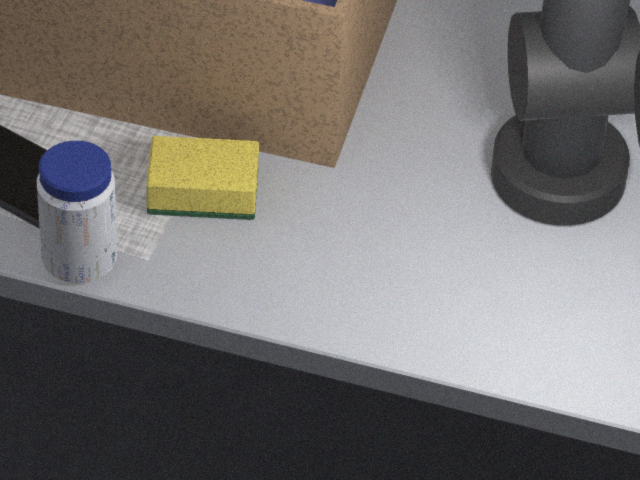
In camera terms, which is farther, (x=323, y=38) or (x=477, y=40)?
(x=477, y=40)

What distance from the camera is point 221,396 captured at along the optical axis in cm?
305.6

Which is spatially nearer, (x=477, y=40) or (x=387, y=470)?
(x=477, y=40)

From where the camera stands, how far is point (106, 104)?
218.4 centimetres

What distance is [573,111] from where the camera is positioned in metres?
2.051

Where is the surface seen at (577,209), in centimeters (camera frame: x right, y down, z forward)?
(20.8, -2.5, 211.4)

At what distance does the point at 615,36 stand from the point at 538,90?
73 mm

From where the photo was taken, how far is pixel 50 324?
10.238ft

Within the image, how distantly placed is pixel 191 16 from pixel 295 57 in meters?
0.089

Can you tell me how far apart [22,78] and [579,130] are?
0.471m

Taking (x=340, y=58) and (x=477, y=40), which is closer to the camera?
(x=340, y=58)

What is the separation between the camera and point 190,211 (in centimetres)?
211.9

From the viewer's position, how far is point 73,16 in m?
2.119

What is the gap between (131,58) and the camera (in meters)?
2.136

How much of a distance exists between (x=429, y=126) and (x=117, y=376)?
0.963 metres

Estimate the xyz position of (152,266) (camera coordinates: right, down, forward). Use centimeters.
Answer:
(-13.4, 2.1, 208.6)

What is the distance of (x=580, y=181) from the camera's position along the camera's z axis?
6.948 ft
